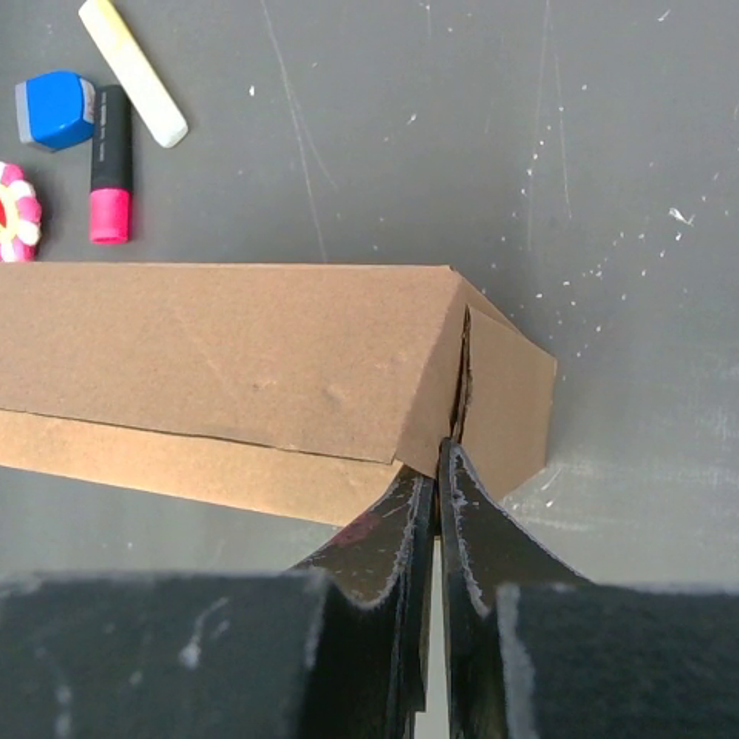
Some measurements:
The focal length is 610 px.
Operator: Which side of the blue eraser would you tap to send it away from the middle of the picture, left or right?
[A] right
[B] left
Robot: [A]
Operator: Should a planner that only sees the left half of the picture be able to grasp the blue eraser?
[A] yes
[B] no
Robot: [A]
